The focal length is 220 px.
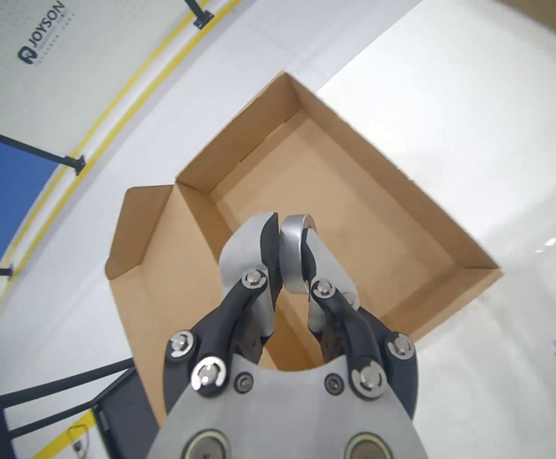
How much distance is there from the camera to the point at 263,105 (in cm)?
29.0

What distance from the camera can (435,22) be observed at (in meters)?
0.273

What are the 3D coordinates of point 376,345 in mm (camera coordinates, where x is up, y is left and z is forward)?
(-38, -32, 68)

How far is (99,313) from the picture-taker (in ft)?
3.905

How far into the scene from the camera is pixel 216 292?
0.271 m

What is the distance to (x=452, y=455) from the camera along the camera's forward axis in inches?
7.50

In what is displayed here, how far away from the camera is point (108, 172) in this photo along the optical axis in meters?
1.425

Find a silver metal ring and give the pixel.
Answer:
[292,256]

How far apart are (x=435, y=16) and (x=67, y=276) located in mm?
2077

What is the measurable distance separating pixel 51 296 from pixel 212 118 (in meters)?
1.674

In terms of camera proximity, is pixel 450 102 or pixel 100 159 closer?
pixel 450 102

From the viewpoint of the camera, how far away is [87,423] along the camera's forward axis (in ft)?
3.974

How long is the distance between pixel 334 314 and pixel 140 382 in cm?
76.8

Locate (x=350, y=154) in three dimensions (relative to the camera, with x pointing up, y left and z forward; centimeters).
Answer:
(9.6, -9.3, 27.9)

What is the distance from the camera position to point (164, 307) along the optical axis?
1.145 ft

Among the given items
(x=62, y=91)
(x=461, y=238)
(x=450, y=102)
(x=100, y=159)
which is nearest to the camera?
(x=461, y=238)

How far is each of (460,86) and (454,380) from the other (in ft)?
1.112

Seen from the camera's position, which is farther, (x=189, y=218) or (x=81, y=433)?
(x=81, y=433)
